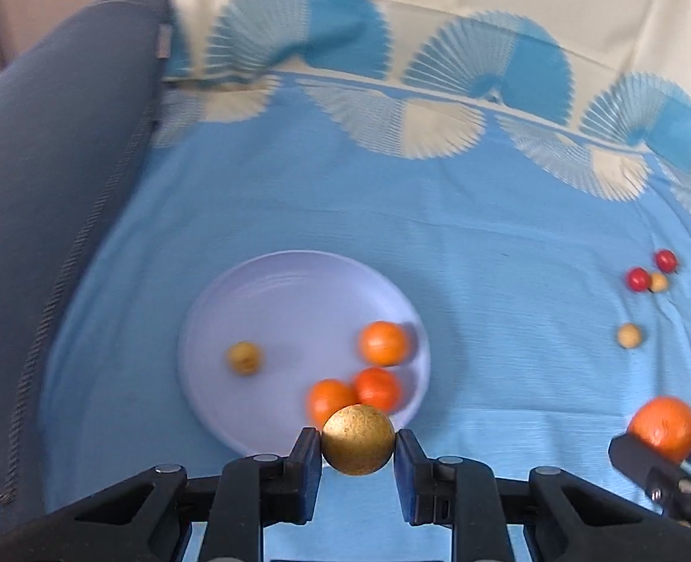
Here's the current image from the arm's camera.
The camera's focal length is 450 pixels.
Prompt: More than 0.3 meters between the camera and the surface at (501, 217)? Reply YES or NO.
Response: YES

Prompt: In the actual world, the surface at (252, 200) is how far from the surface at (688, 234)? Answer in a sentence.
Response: The actual distance between the surface at (252, 200) and the surface at (688, 234) is close to 0.606 meters.

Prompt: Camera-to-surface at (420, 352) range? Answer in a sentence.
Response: The depth of the surface at (420, 352) is 0.352 meters.

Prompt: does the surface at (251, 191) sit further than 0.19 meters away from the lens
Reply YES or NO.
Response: YES

